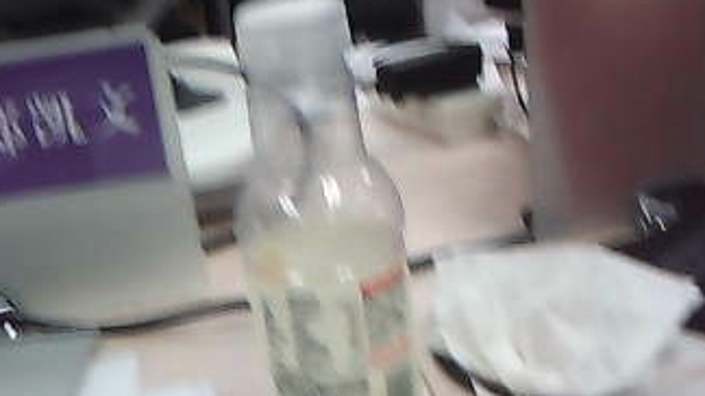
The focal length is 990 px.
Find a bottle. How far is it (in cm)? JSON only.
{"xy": [320, 216], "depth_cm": 35.8}
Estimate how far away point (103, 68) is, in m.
0.56
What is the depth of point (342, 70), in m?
0.35
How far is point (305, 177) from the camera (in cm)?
36.0
